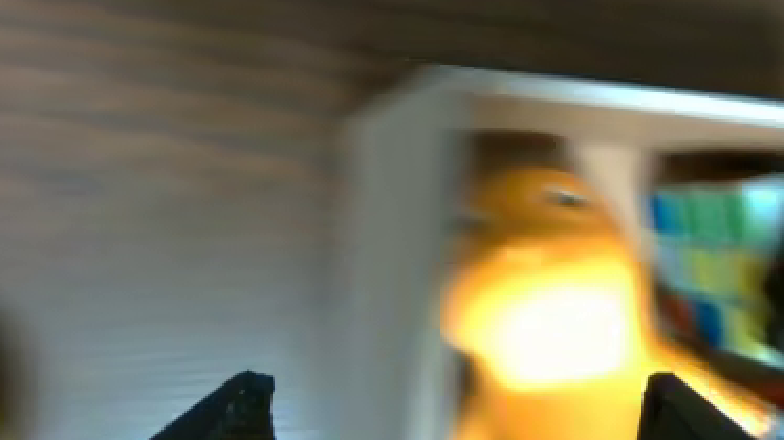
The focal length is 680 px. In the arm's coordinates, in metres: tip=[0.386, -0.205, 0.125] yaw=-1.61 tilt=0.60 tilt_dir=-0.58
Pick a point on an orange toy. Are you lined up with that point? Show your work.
Orange toy: pixel (550, 319)
Where the gripper would land, going straight down: (305, 293)
Offset right in the picture ≈ 0.055 m
Offset up in the picture ≈ -0.001 m
Picture right, in the arm's axes = (cos(yaw), sin(yaw)) = (cos(-1.61), sin(-1.61)) = (-0.039, -0.999)
Picture up, in the arm's axes = (-sin(yaw), cos(yaw)) = (0.999, -0.039)
Move = offset right · picture right + offset up · picture up = 0.055 · (-0.039, -0.999) + (-0.001) · (0.999, -0.039) = (-0.003, -0.055) m
Goal = tip + move = (0.386, -0.205) + (-0.003, -0.055) = (0.383, -0.260) m
Distance to move = √((-0.003)² + (-0.055)²) = 0.055 m
Lined up (within 0.02 m)? 0.055 ≥ 0.02, so no
